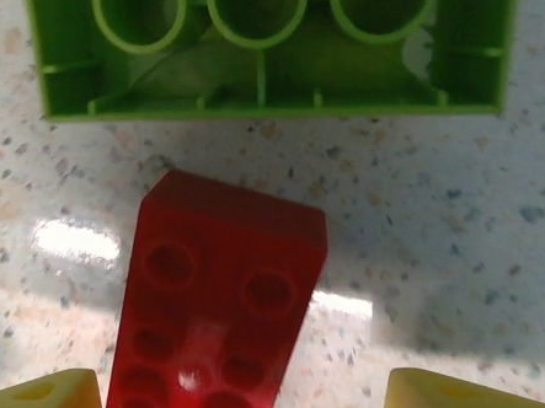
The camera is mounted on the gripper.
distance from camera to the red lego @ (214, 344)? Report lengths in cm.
It's roughly 8.4 cm from the lens.

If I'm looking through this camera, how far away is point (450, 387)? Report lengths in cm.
Roughly 8.2 cm from the viewpoint.

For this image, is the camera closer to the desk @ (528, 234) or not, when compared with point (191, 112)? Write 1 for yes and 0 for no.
0

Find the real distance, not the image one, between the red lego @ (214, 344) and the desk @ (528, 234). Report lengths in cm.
6.2 cm or so.

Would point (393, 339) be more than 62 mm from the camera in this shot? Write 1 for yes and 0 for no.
1

